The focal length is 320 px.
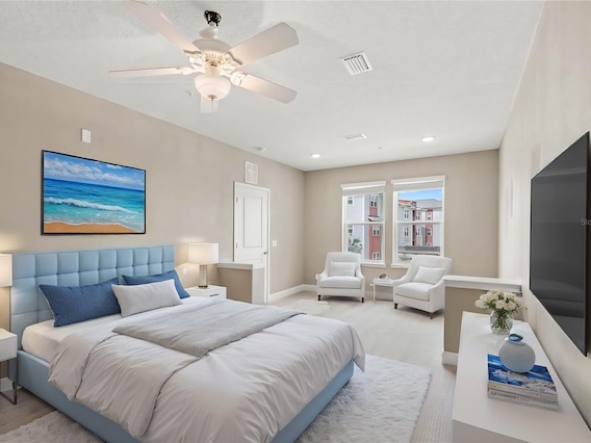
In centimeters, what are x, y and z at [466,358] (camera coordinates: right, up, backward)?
(102, -81, -196)

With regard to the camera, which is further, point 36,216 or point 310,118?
point 310,118

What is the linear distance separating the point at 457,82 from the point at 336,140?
2.10 metres

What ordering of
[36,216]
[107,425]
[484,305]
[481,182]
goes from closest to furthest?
[107,425] → [484,305] → [36,216] → [481,182]

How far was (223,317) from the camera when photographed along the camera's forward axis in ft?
8.81

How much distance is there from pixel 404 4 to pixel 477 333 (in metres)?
2.27

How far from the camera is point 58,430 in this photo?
212cm

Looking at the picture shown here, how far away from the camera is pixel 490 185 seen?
5.53m

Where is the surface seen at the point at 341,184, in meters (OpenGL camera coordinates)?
(0.98, 0.79, -6.95)

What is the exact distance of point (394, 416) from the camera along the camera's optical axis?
2373mm

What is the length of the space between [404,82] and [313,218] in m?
4.50

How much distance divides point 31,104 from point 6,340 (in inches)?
80.1

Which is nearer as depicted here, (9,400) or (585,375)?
(585,375)

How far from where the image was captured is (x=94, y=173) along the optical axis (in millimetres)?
3332

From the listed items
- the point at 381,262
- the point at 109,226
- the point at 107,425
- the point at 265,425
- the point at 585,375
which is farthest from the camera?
the point at 381,262

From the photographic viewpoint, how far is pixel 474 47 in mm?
2467

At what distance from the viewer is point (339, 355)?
250cm

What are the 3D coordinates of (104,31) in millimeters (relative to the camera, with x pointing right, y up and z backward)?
(-1360, 1351, -2263)

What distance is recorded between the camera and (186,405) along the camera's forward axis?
5.21ft

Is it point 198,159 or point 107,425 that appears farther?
point 198,159

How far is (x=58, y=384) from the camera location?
215cm

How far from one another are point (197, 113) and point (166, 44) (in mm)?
1481

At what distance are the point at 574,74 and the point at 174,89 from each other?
3088 millimetres
